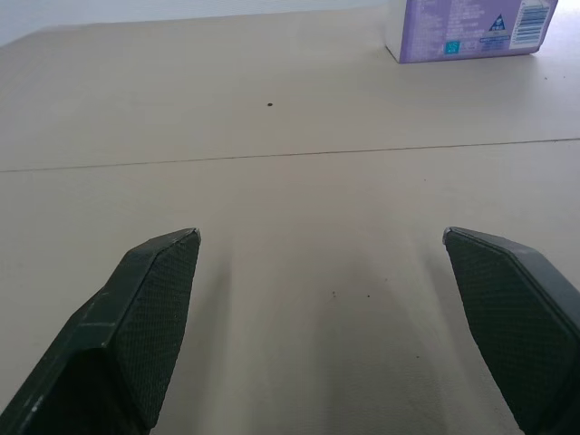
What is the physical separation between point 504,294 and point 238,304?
78mm

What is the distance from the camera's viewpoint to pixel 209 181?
0.568 ft

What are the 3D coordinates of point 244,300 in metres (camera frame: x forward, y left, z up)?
(0.120, 0.016, -0.028)

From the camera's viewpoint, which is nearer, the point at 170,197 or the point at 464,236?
the point at 464,236

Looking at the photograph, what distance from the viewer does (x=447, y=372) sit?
95 millimetres

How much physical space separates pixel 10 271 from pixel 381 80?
10.07 inches

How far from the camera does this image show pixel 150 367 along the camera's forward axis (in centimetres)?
6.8

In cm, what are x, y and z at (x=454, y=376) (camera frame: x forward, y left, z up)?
(9.3, -4.3, -4.2)

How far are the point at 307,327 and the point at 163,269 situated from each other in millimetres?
52

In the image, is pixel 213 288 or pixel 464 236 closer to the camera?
pixel 464 236

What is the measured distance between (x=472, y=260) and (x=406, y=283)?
0.110ft

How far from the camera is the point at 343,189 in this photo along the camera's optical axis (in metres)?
0.161

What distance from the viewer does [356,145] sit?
0.625 ft

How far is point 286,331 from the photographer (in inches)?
4.33

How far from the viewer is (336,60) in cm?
31.7

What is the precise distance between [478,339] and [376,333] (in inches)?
1.15

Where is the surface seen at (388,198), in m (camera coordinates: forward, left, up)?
(0.155, -0.042, 0.008)

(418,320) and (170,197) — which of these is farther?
(170,197)

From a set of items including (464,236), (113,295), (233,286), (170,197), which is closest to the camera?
(113,295)

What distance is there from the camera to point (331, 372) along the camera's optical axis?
0.099 m

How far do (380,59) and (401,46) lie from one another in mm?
25

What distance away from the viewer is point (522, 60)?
287mm

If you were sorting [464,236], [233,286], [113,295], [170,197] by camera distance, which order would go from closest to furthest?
[113,295] < [464,236] < [233,286] < [170,197]
